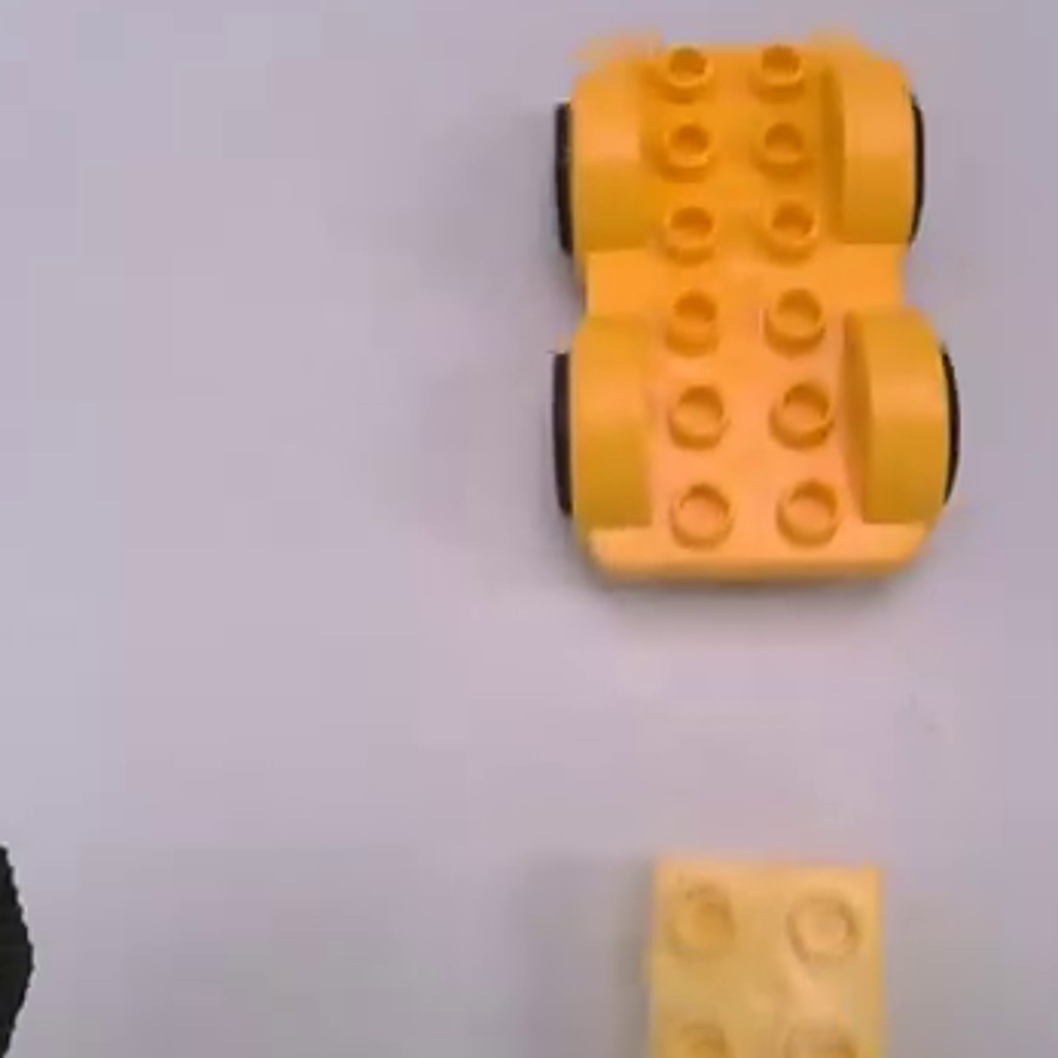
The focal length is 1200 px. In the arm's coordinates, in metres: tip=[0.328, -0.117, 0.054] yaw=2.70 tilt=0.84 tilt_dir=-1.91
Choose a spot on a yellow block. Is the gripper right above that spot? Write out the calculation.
Yellow block: at (763, 961)
Spot straight below the gripper: (659, 913)
Offset right in the picture: about 0.013 m
Offset up in the picture: about -0.006 m
Picture right, in the arm's axes = (cos(yaw), sin(yaw)) = (cos(2.70), sin(2.70)) = (-0.904, 0.427)
Picture up, in the arm's axes = (-sin(yaw), cos(yaw)) = (-0.427, -0.904)
Move = offset right * picture right + offset up * picture up = 0.013 * (-0.904, 0.427) + (-0.006) * (-0.427, -0.904) = (-0.009, 0.011) m
Goal = tip + move = (0.328, -0.117) + (-0.009, 0.011) = (0.319, -0.106) m
Distance to move = sqrt((-0.009)^2 + 0.011^2) = 0.014 m
Lined up (within 0.02 m)? 0.014 < 0.02, so yes
